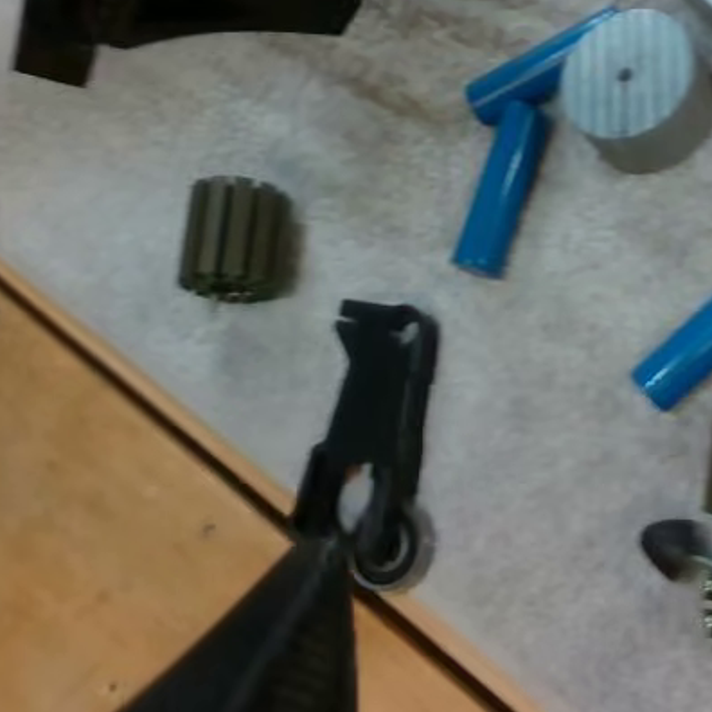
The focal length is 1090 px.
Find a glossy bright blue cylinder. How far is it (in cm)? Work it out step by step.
Pixel: (507, 178)
Edges: (475, 271), (532, 106)
Size in pixels = √((532 - 475)² + (271 - 106)²) = 175 px
Physical size ≈ 6.6 cm
Depth = focal length · physical size / size in pixels = 1090 · 6.6 / 175 = 41.1 cm
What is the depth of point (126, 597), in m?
0.43
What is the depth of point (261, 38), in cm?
49.7
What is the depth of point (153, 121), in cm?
51.1
